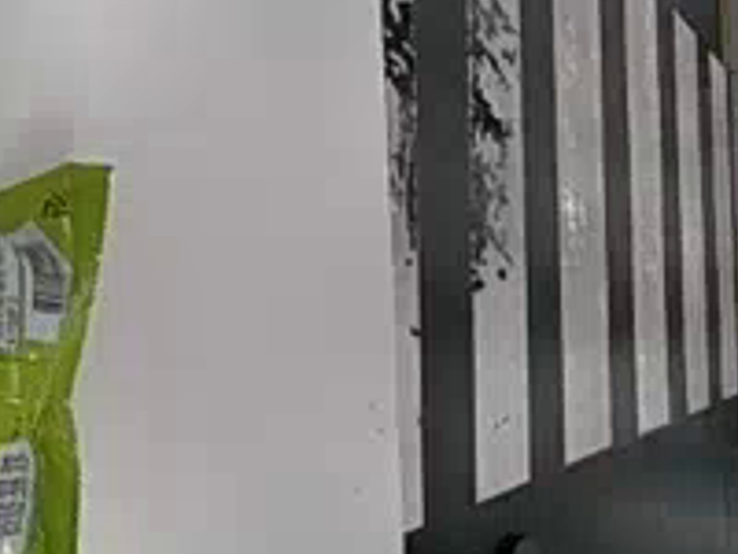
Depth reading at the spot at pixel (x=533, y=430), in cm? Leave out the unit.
281.1
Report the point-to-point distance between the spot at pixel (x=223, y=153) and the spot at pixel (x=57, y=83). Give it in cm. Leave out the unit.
11.1
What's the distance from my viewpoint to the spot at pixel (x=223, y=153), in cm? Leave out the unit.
42.8
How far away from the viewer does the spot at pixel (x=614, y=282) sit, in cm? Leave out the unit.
360.3
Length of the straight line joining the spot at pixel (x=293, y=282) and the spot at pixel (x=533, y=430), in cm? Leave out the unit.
245.8
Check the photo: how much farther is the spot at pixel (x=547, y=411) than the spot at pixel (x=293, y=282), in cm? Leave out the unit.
245.0
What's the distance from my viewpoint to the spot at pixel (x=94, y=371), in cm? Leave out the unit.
34.8
